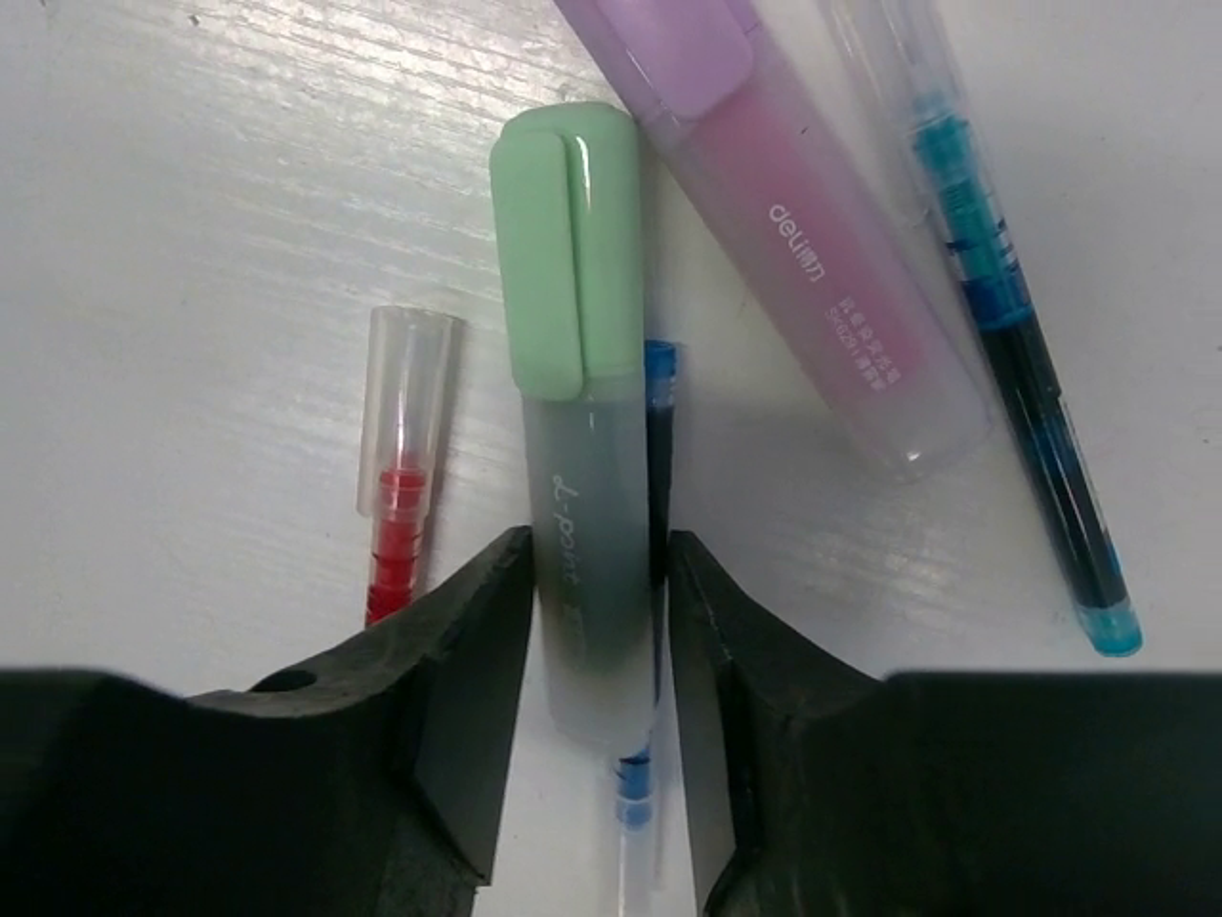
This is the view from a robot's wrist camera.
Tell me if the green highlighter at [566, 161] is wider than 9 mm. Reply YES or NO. YES
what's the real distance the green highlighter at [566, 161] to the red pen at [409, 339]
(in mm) 48 mm
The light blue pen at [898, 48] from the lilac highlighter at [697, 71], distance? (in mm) 36 mm
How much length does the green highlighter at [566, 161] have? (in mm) 117 mm
